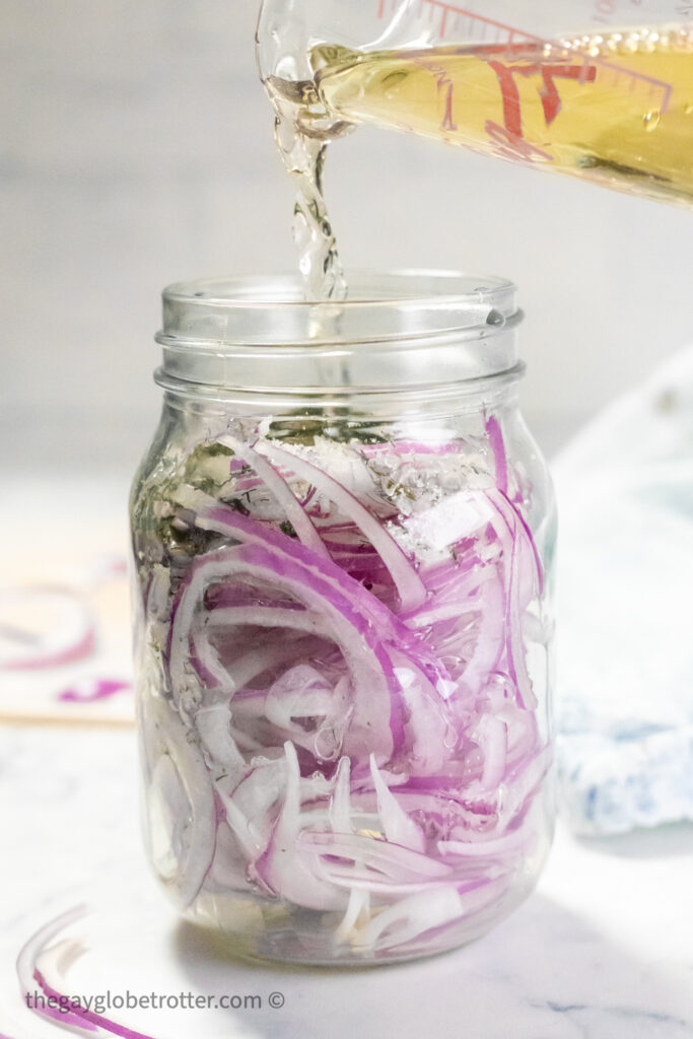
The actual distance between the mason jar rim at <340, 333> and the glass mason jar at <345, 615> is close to 0.06 m.
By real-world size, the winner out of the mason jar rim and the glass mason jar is the glass mason jar.
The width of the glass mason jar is 0.08 m.
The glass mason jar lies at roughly 0.36 m from the camera.
